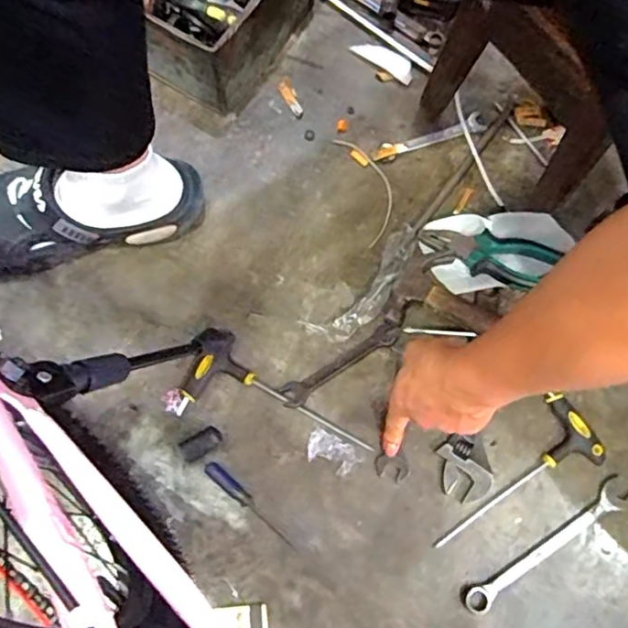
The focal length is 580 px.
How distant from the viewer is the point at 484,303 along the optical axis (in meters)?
0.656

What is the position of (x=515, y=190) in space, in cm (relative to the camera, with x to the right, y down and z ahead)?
(24.6, -15.0, 72.3)

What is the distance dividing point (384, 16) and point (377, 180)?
8.70 inches

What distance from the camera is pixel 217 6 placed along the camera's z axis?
26.04 inches

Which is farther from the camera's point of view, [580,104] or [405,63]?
[405,63]

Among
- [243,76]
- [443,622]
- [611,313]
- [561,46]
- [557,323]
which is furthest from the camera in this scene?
[243,76]

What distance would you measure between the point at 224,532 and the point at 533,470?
331 millimetres

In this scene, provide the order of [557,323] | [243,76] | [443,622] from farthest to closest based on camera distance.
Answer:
[243,76], [443,622], [557,323]

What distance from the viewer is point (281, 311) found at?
65.5 centimetres

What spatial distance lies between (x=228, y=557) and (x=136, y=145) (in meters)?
0.412

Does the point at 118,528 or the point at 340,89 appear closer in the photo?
the point at 118,528

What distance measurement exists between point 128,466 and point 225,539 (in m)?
0.127

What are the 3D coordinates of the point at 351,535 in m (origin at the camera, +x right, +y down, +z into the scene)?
(0.039, 0.228, 0.590)

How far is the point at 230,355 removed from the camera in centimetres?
62.6

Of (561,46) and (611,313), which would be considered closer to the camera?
(611,313)

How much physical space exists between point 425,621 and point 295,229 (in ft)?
1.455

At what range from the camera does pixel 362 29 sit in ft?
2.529

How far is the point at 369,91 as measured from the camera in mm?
749

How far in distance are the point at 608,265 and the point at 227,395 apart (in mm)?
423

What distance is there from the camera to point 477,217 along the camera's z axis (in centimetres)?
68.1

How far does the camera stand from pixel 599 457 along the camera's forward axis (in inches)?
23.98

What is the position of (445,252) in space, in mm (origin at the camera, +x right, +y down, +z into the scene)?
(149, -70, 666)

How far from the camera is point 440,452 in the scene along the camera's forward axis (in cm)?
60.7
